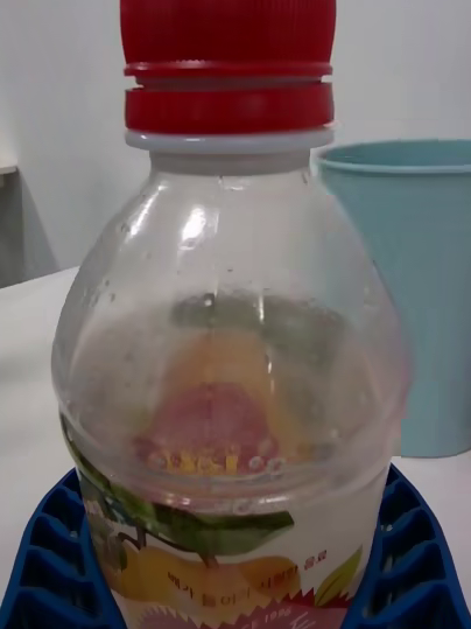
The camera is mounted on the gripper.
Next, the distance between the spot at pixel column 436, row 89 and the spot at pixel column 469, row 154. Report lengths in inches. About 3.0in
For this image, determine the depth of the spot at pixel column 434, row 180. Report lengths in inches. About 10.4in
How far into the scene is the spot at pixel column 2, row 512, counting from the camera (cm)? About 33.7cm
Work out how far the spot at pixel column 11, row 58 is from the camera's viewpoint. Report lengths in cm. About 115.1cm
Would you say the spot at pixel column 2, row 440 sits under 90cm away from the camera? Yes
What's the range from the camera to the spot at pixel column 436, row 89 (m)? About 0.405m
